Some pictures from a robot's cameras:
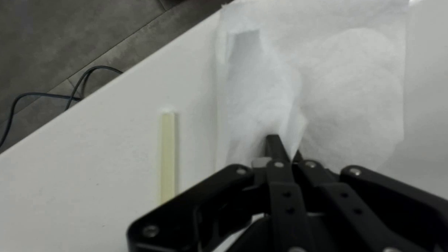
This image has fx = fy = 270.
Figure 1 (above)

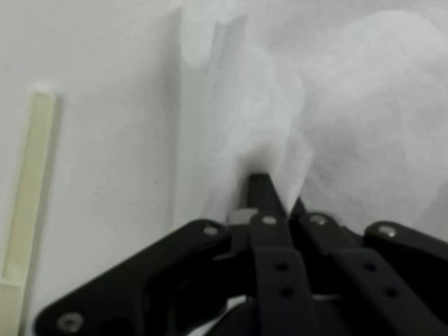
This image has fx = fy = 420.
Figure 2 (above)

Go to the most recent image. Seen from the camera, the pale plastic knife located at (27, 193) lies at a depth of 6.2 inches.
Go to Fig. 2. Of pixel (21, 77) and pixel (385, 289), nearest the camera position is pixel (385, 289).
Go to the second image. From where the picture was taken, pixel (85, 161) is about 6.2 inches away.
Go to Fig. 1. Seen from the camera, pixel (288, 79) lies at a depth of 6.1 inches.
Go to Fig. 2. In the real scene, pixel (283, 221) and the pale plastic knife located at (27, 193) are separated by 3.9 inches, point to point.
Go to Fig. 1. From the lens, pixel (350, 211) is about 3.5 inches away.
